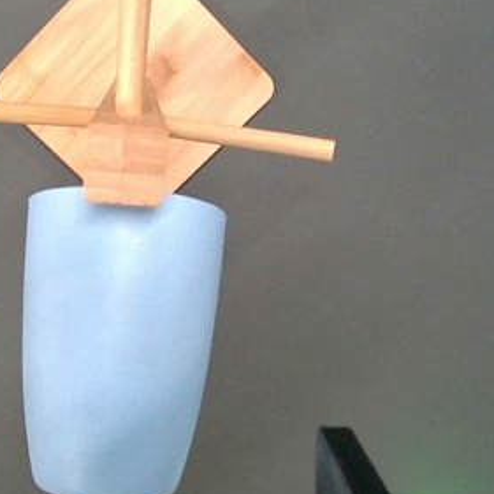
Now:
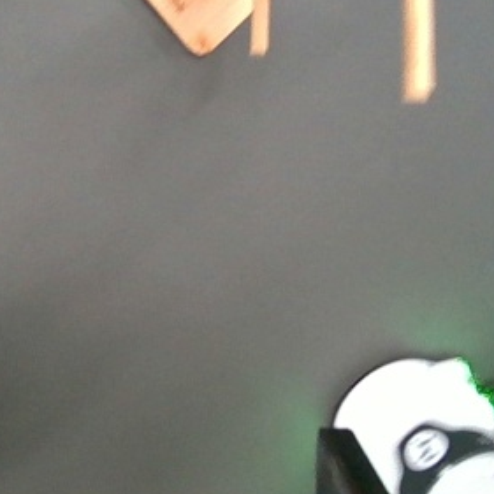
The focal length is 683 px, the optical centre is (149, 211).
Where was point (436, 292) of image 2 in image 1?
[447, 468]
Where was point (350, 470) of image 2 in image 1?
on the gripper
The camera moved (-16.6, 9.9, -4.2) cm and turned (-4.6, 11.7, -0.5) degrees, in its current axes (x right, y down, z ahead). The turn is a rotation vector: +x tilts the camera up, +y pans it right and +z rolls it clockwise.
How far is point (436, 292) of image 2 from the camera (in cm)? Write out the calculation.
Same point in image 1: (447, 468)
Lens distortion: small
Without the rotation = (447, 468) rotated by (4.6, -11.7, 0.5) degrees = (286, 395)
Shift in x = 286 − 436 = -150 px
Pixels from centre = 286 − 149 = 137 px
Depth = (focal length × move right − pixels from centre × move ahead) / shift = (683 × (-16.6) − 137 × (-4.2)) / (-150) = (-11337.8 − (-575.4)) / (-150) = -10762.4 / (-150) = 71.7 cm
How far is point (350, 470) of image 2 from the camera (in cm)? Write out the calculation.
Same point in image 1: it moves with the camera, so can't triangulate
Depth by eye ≈ 12.8 cm
